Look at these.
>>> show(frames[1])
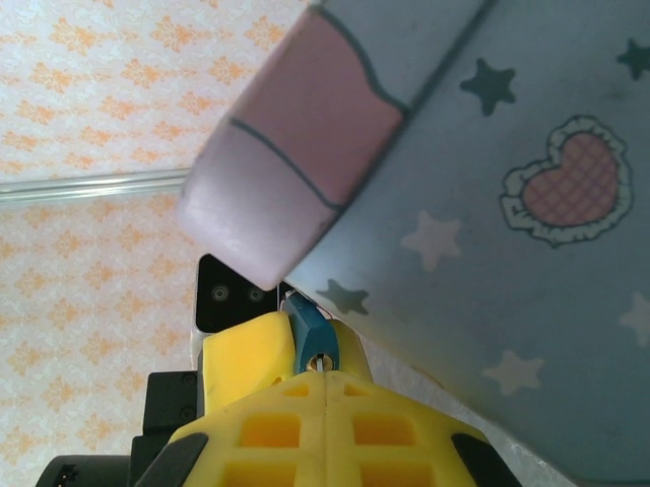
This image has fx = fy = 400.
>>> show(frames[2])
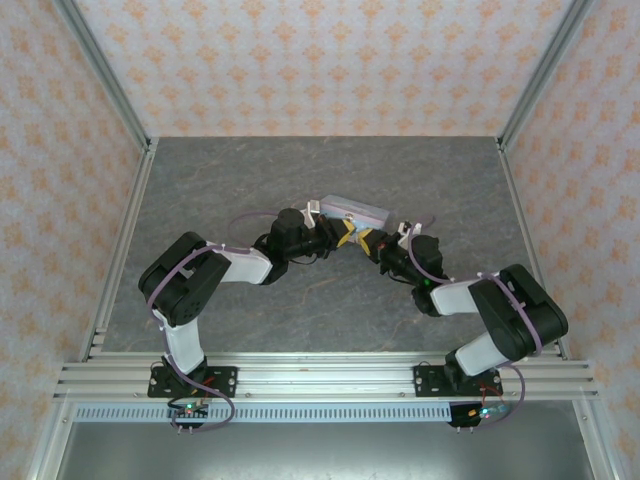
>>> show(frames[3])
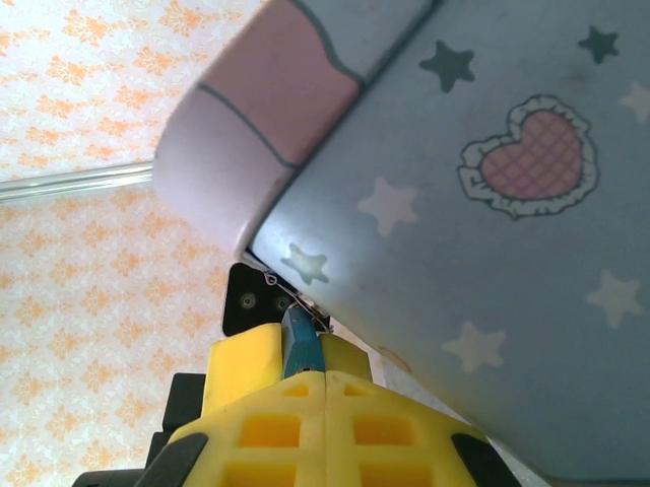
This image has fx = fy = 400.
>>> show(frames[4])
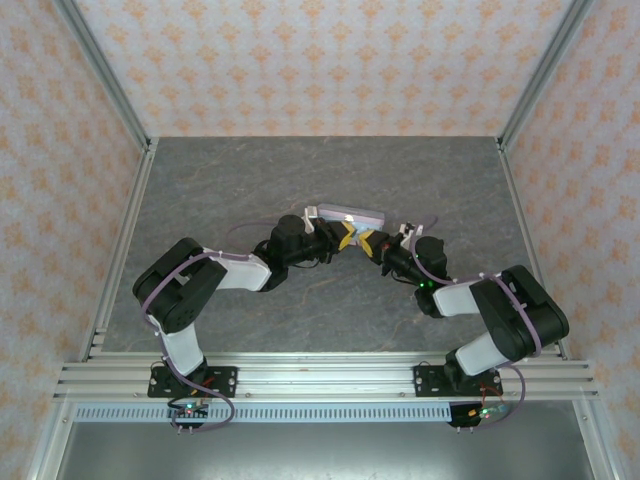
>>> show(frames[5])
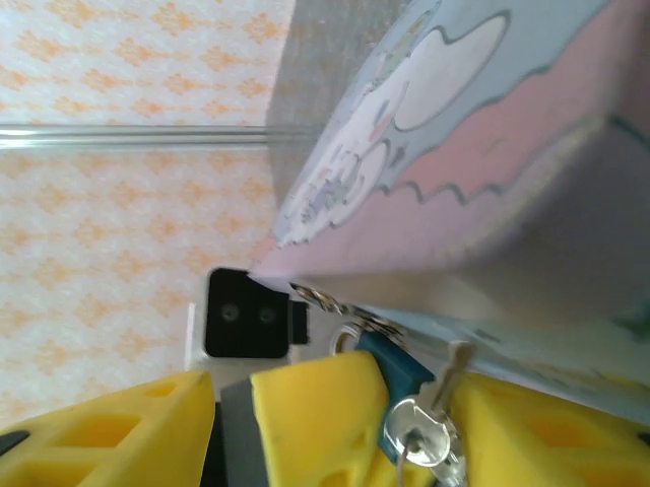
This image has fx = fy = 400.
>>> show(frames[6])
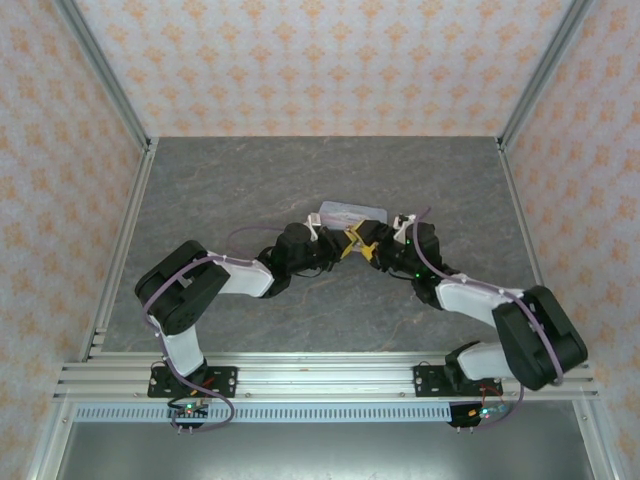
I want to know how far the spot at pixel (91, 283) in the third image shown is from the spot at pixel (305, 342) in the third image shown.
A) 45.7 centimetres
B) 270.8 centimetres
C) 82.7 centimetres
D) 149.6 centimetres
C) 82.7 centimetres
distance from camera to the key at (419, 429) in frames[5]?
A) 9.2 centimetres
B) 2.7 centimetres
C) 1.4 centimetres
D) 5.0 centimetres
A) 9.2 centimetres
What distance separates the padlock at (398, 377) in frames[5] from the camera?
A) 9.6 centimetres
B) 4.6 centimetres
A) 9.6 centimetres
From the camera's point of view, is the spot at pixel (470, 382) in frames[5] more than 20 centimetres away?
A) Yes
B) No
B) No
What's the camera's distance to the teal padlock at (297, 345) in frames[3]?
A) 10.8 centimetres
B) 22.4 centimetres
A) 10.8 centimetres
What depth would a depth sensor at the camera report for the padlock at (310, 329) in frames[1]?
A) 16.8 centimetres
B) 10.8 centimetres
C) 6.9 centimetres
B) 10.8 centimetres
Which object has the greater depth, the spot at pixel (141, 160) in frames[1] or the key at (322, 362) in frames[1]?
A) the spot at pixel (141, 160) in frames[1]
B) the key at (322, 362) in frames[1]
A) the spot at pixel (141, 160) in frames[1]
